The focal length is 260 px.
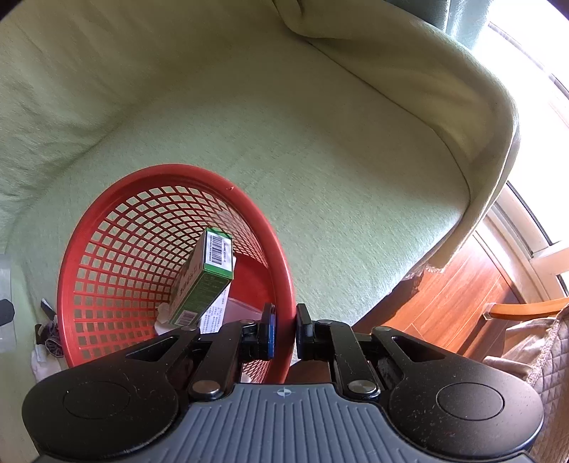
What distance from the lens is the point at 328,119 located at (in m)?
0.408

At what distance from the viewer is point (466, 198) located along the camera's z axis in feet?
1.244

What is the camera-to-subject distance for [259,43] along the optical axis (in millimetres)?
480

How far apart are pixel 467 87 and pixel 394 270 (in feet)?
1.013

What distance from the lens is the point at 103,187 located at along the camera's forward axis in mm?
406

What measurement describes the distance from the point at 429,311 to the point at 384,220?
508 mm

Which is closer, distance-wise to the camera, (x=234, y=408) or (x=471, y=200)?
(x=234, y=408)

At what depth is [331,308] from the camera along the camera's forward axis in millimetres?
340

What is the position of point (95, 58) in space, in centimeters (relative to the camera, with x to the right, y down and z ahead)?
(-32.8, -32.9, 28.7)

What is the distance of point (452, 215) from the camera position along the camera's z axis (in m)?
0.377

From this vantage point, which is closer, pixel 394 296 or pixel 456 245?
pixel 456 245

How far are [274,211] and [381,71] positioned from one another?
0.341 m

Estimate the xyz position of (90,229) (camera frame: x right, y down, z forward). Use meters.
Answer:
(-0.149, -0.014, 0.167)

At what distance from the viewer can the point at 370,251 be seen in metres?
0.350

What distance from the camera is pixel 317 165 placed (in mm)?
384

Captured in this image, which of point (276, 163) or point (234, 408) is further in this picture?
point (276, 163)

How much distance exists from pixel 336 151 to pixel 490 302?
0.752 m
